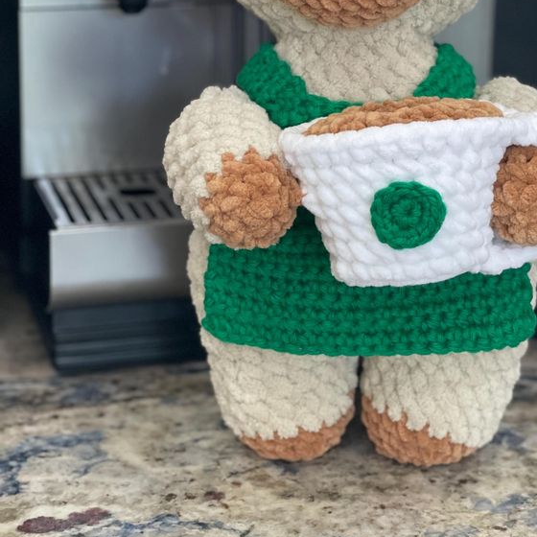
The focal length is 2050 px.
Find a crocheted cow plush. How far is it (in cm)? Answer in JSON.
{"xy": [353, 23], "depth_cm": 84.1}
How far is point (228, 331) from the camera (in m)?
0.88
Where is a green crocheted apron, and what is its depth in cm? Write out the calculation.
Pixel: (338, 309)
Endpoints: (237, 81), (473, 352)
Apparent span = √((473 - 237)² + (352 - 81)²) = 359 px
True span ≈ 15.3 cm
Distance from the camera = focal length · true span / apparent span = 2050 · 15.3 / 359 = 87.4 cm
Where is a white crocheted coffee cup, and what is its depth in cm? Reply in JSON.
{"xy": [427, 193], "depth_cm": 80.4}
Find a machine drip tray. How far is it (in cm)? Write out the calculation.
Pixel: (110, 270)
Endpoints: (89, 175), (131, 362)
Apparent span = √((131 - 89)² + (362 - 175)²) = 192 px
True span ≈ 9.2 cm
Distance from the camera = focal length · true span / apparent span = 2050 · 9.2 / 192 = 98.2 cm
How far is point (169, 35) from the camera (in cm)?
102.4
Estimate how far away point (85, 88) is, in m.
1.01
